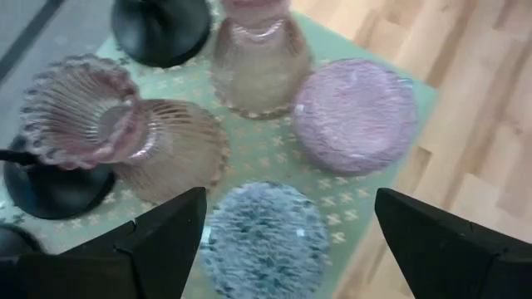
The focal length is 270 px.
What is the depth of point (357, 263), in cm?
29.2
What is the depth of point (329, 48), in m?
0.187
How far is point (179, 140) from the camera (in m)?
0.147
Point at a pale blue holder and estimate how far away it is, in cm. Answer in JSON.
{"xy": [266, 239], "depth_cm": 12.6}
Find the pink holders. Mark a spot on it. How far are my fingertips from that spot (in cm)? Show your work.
Where the fingertips would meet: pixel (293, 199), depth ≈ 11.0 cm
Pink holders: pixel (356, 115), depth ≈ 13.5 cm
Ahead = object depth - fingertip depth = 13.5 - 11.0 = 2.5 cm
Right of the fingertips ≈ 3.4 cm
Down from the fingertips ≈ -3.8 cm
Total distance = √(ahead² + right² + down²) = √(2.5² + 3.4² + (-3.8)²) = 5.7 cm
